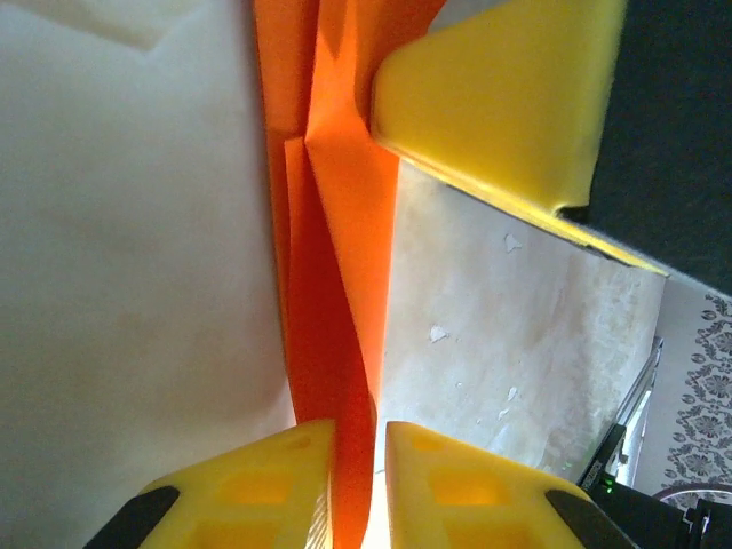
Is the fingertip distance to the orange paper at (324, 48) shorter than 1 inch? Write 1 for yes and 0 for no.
0
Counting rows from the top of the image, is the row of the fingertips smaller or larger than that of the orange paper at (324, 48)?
larger
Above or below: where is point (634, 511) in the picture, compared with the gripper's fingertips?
below
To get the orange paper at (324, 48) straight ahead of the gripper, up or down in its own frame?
up
